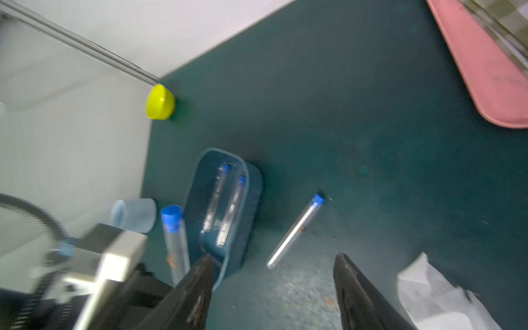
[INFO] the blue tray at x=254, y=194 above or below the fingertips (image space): Above.
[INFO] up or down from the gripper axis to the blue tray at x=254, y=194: Down.
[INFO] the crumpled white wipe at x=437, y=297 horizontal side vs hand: Right.
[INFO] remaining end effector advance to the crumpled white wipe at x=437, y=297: 67 millimetres.
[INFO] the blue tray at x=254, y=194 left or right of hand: Left.
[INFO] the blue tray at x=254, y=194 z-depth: 360 millimetres.
